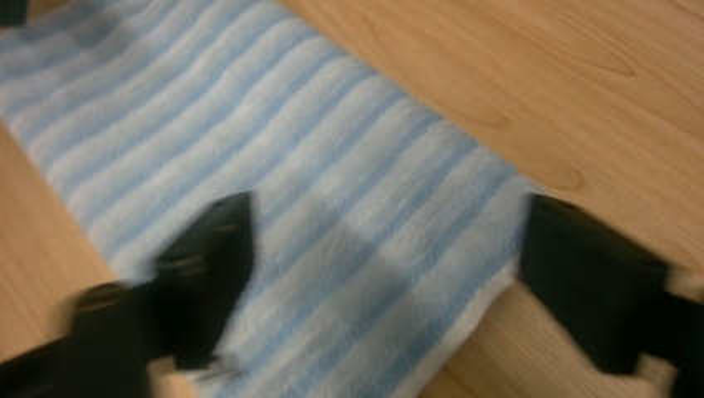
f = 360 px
**Looking at this photo, would you say the spot at pixel 415,32 is nearer to the camera than the spot at pixel 664,165? Return a boolean.**
False

**Range to the spot at pixel 336,160? Answer in a sentence.**
The spot at pixel 336,160 lies at roughly 17.0 cm from the camera.

**Please tell me the depth of the spot at pixel 620,269 as seen from the camera. Answer in a sentence.**
Measured from the camera, the spot at pixel 620,269 is 6.4 cm away.

**From the viewpoint of this shot, is the spot at pixel 387,194 under 38 cm away? Return a boolean.**
True

**How far off is the spot at pixel 439,115 from whoever took this picture? Answer in a sentence.**
In this image, the depth of the spot at pixel 439,115 is roughly 17.3 cm.

**What distance is the spot at pixel 412,196 from the camera at? Answer in a sentence.**
Measured from the camera, the spot at pixel 412,196 is 16.0 cm away.

